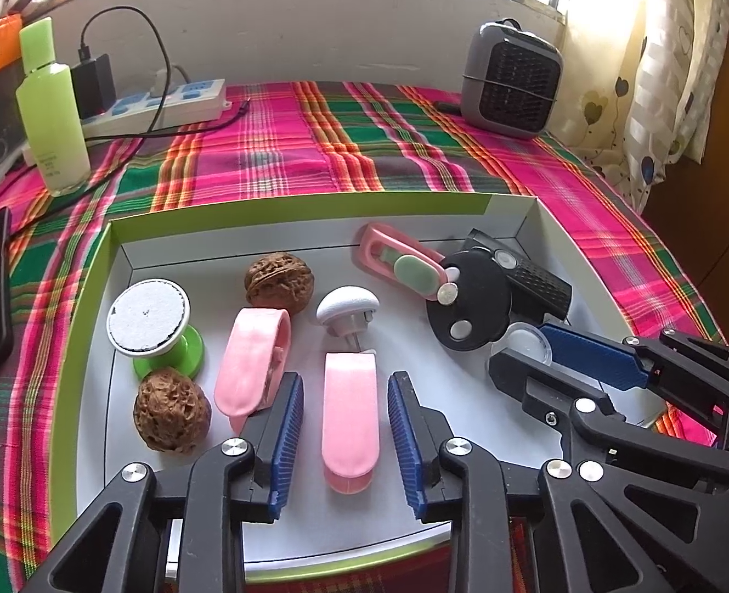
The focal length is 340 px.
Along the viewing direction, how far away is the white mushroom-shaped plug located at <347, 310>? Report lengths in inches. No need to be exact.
Depth: 5 inches.
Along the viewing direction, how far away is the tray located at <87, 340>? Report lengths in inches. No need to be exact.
Depth: 4 inches.
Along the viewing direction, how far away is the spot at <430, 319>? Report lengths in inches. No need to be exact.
Depth: 6 inches.
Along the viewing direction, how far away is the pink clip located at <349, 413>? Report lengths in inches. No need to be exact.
Depth: 4 inches.
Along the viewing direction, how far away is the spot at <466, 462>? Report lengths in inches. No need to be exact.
Depth: 3 inches.
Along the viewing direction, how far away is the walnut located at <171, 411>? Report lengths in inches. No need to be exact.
Depth: 3 inches.
